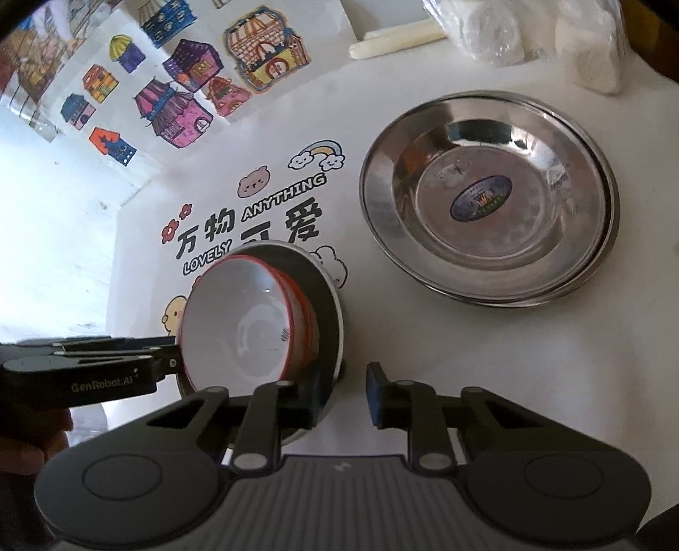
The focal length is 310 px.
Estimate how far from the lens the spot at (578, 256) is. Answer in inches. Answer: 5.4 in
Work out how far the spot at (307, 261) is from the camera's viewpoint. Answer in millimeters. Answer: 154 mm
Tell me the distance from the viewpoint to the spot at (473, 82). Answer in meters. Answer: 0.231 m
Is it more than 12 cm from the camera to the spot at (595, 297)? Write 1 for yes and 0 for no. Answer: 1
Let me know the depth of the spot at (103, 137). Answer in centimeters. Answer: 29.7 cm
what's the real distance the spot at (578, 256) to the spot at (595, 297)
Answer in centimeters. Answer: 3.6 cm
